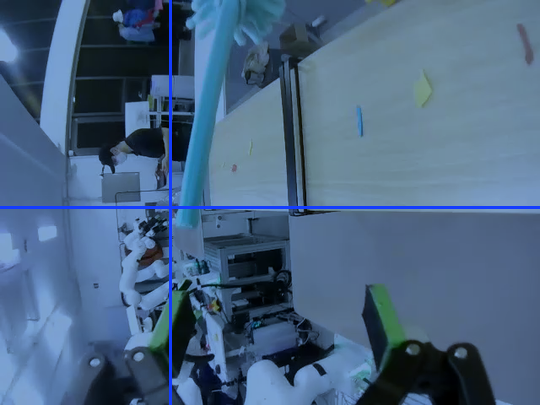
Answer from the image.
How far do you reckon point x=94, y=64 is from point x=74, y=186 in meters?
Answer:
2.53m
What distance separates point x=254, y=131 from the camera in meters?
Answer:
0.50m
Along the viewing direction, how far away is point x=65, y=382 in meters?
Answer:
3.28m
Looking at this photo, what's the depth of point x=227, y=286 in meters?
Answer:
2.32m
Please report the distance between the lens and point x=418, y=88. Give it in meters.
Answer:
0.23m
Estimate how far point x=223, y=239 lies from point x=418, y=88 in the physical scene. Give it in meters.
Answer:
2.88m
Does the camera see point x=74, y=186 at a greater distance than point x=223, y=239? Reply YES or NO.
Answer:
YES
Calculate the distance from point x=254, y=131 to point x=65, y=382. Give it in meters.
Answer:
4.92m
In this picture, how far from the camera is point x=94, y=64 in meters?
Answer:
4.19m
